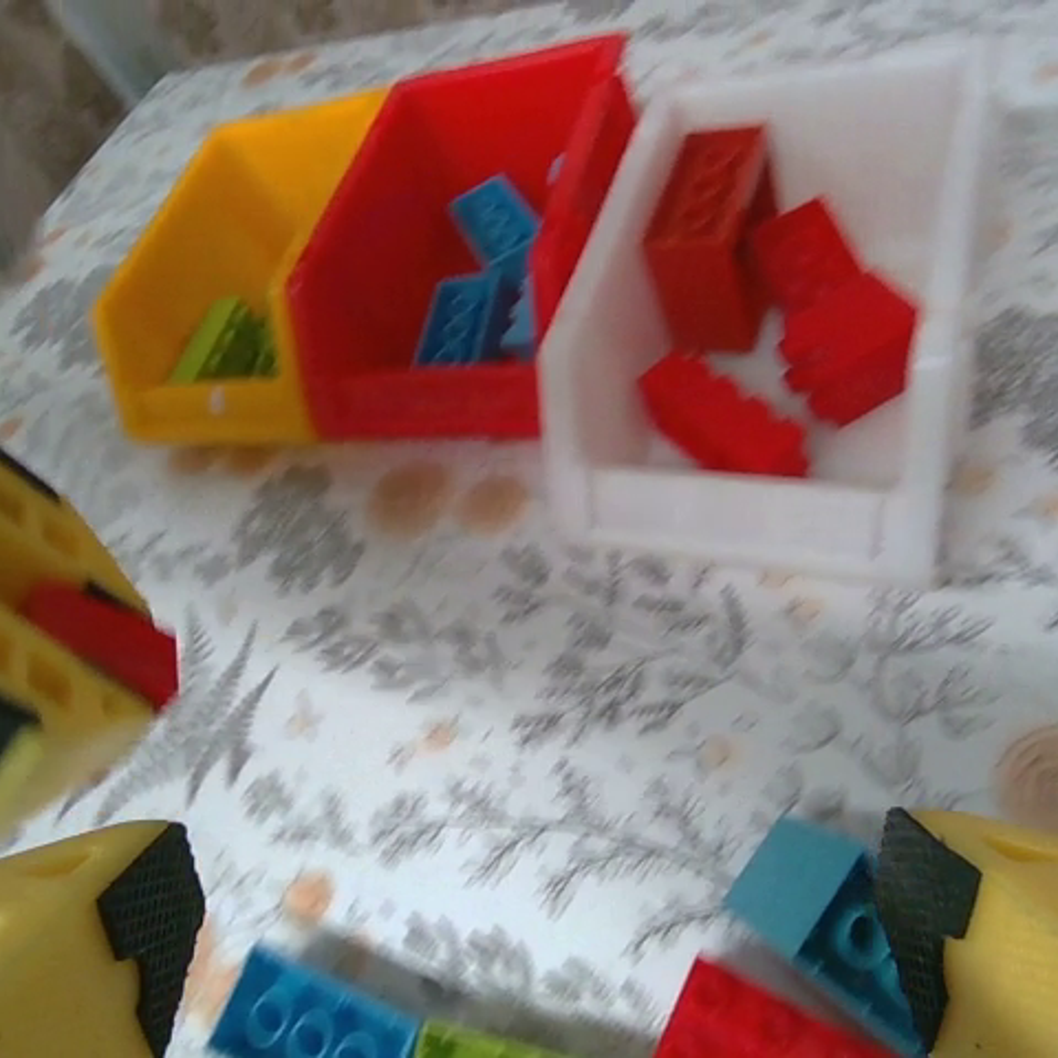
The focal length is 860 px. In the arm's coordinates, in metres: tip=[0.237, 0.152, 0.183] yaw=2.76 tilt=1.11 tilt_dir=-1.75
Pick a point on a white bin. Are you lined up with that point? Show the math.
White bin: pixel (884, 133)
Where the gripper would land if lowered straight down: (765, 1017)
Gap right in the image ~ 0.096 m
Gap up in the image ~ 0.264 m
Image right, in the arm's axes = (cos(yaw), sin(yaw)) = (cos(2.76), sin(2.76)) = (-0.928, 0.372)
Image up, in the arm's axes = (-sin(yaw), cos(yaw)) = (-0.372, -0.928)
Move = gap right * image right + gap up * image up = 0.096 * (-0.928, 0.372) + 0.264 * (-0.372, -0.928) = (-0.187, -0.209) m
Target = tip + move = (0.237, 0.152) + (-0.187, -0.209) = (0.050, -0.057) m
Length of the move = sqrt((-0.187)**2 + (-0.209)**2) = 0.280 m
Lined up (within 0.02 m)? 0.280 >= 0.02, so no
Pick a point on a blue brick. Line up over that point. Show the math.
Blue brick: pixel (287, 1012)
Where the gripper would land if lowered straight down: (765, 1017)
Gap right in the image ~ -0.136 m
Gap up in the image ~ 0.008 m
Image right, in the arm's axes = (cos(yaw), sin(yaw)) = (cos(2.76), sin(2.76)) = (-0.928, 0.372)
Image up, in the arm's axes = (-sin(yaw), cos(yaw)) = (-0.372, -0.928)
Move = gap right * image right + gap up * image up = -0.136 * (-0.928, 0.372) + 0.008 * (-0.372, -0.928) = (0.123, -0.058) m
Target = tip + move = (0.237, 0.152) + (0.123, -0.058) = (0.360, 0.094) m
Length of the move = sqrt(0.123**2 + (-0.058)**2) = 0.136 m
Lined up already (within 0.02 m)? 0.136 >= 0.02, so no
